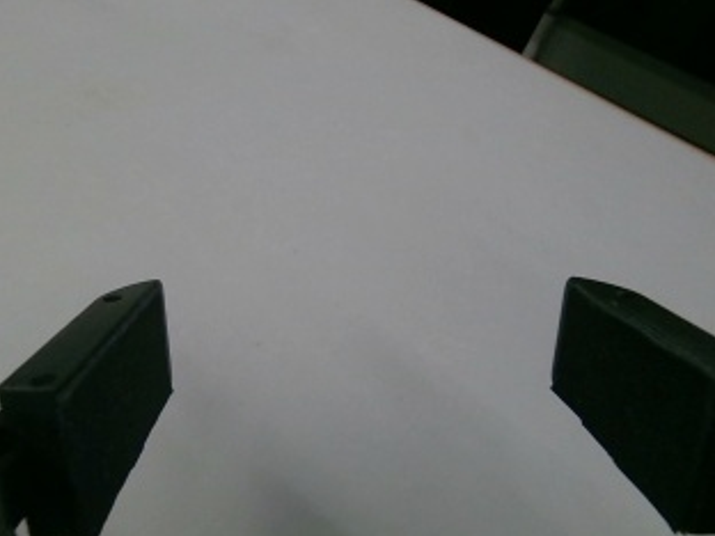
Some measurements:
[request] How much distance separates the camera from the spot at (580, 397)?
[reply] Estimated at 0.09 m.
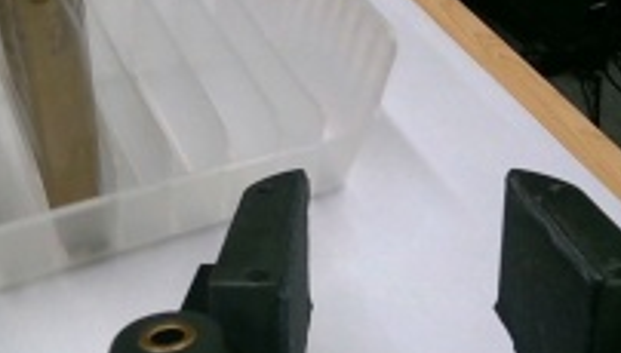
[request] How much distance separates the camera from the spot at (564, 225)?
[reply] Estimated at 0.08 m.
